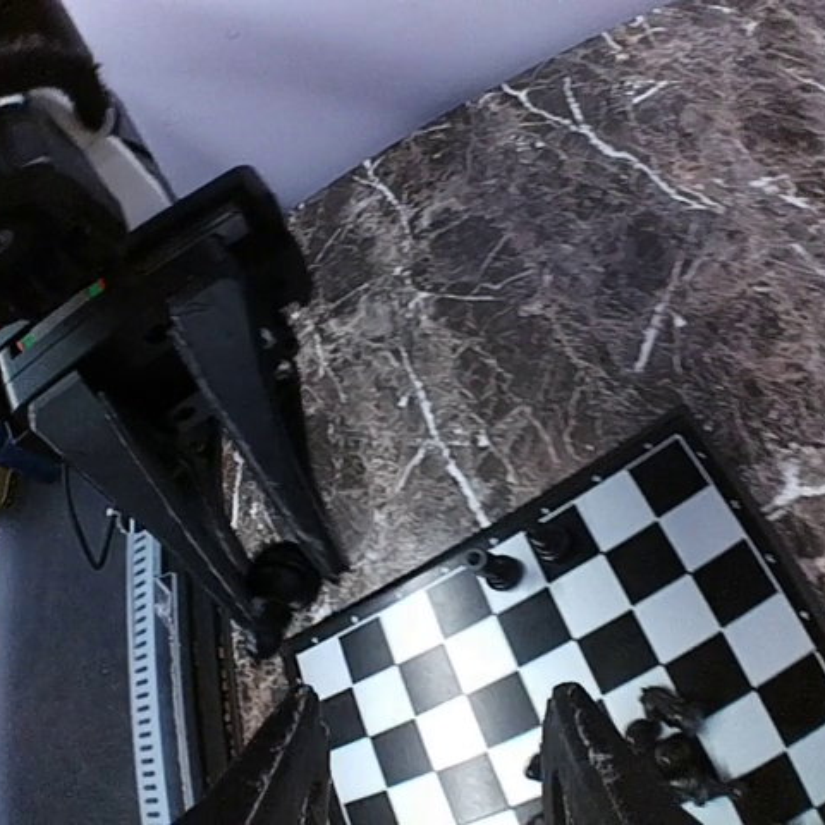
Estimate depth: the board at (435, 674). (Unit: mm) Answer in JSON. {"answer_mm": 289}
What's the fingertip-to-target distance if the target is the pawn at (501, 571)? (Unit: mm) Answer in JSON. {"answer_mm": 202}
